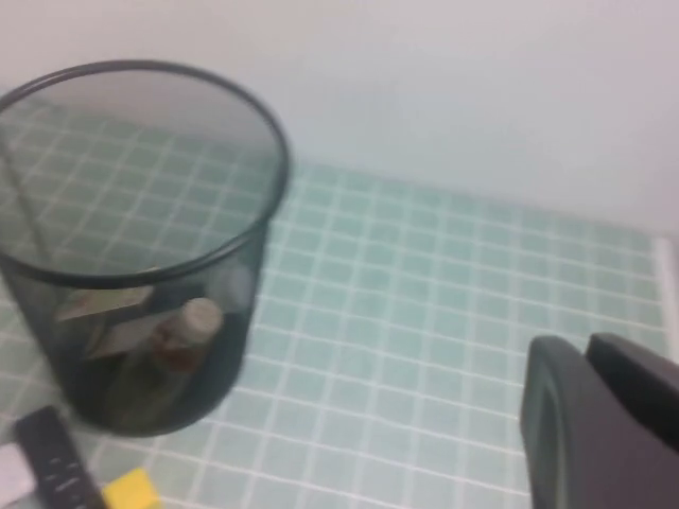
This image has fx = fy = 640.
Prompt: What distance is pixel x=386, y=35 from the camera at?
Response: ~0.684 m

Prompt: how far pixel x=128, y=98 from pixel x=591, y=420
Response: ~0.498 m

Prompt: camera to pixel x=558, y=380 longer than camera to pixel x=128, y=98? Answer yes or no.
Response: No

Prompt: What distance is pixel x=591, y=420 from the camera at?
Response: ~0.088 m

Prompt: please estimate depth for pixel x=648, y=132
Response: ~0.713 m

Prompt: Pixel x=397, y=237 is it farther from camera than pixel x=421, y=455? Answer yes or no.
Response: Yes

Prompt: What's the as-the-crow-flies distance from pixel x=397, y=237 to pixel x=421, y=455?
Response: ~0.295 m

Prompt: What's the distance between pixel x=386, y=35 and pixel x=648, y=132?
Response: ~0.307 m

